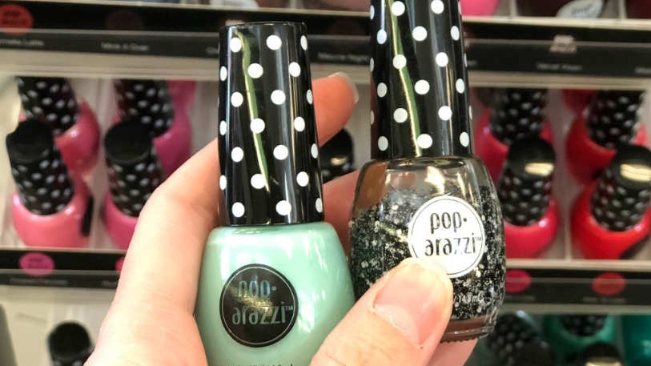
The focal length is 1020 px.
Question: In terms of distance from the camera, does the spot at (603, 279) exceed the spot at (633, 37)? Return a boolean.
Answer: true

Question: Judging from the image, how far is the spot at (633, 37) from the pink nail polish bottle at (128, 178)? (Unit: mm) Digits only.
Answer: 229

Question: Estimate how far from the lens the pink nail polish bottle at (128, 178) is. (Unit: mm) Digits only.
Answer: 463

Question: hey which is further back, the spot at (53, 289) or the spot at (137, 342)
Answer: spot at (53, 289)

